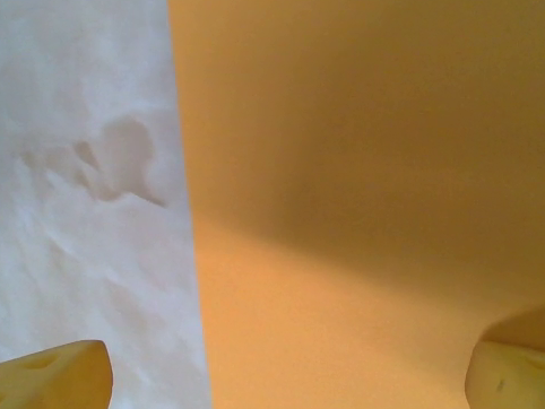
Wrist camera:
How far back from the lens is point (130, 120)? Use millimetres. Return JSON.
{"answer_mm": 136}
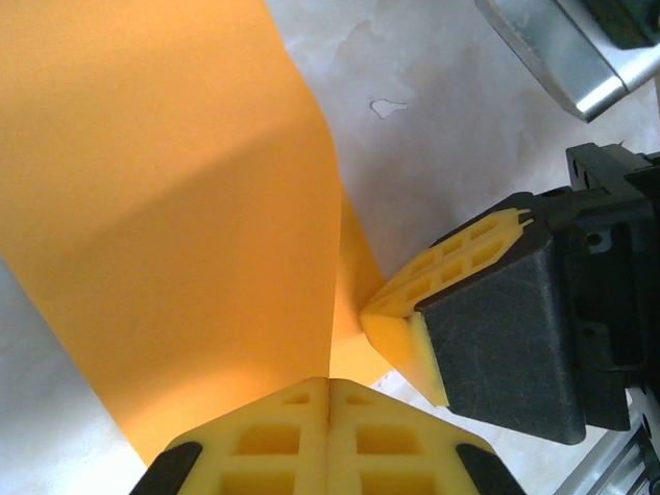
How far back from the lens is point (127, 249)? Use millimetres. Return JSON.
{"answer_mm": 116}
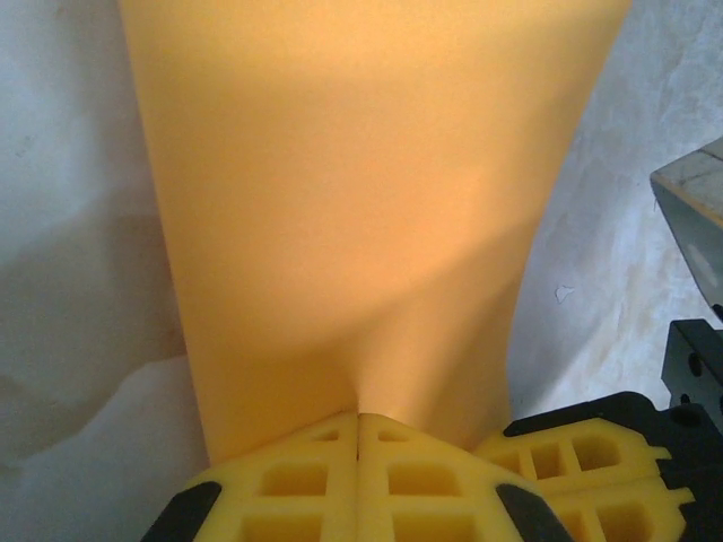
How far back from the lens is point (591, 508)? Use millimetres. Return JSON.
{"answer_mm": 98}
